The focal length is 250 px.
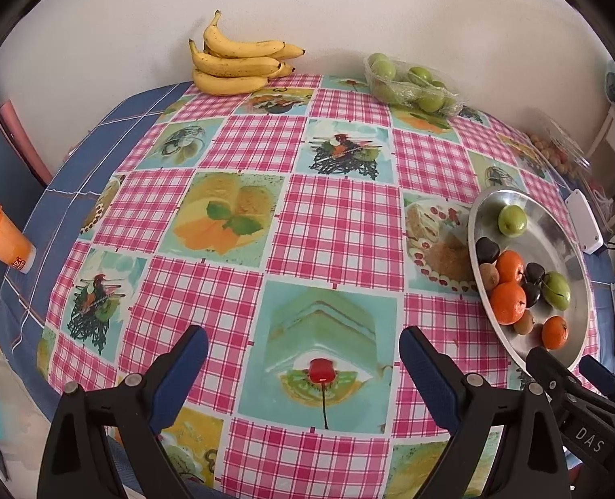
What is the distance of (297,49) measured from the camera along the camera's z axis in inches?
14.47

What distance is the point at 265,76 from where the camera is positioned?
0.38 m

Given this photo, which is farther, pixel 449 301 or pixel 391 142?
pixel 391 142

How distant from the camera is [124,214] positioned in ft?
0.83

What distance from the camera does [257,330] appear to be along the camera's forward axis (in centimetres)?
18.7

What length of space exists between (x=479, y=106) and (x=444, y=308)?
1.639 ft

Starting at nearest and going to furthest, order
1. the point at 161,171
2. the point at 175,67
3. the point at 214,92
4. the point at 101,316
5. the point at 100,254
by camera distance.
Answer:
the point at 101,316 < the point at 100,254 < the point at 161,171 < the point at 214,92 < the point at 175,67

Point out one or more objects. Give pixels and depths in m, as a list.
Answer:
- bananas (239,59): 0.341 m

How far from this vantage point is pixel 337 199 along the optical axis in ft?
0.83

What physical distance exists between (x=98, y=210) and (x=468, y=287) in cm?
46.9

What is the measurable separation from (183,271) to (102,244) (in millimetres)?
140

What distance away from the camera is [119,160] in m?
0.31

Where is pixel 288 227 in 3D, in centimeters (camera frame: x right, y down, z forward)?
(-1.8, -2.1, 23.6)

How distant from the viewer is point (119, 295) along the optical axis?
0.649 feet

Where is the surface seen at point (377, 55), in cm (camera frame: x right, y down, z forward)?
(12.7, -35.2, 33.4)

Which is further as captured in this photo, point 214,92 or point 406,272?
point 214,92

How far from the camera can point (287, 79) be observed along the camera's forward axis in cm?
41.7
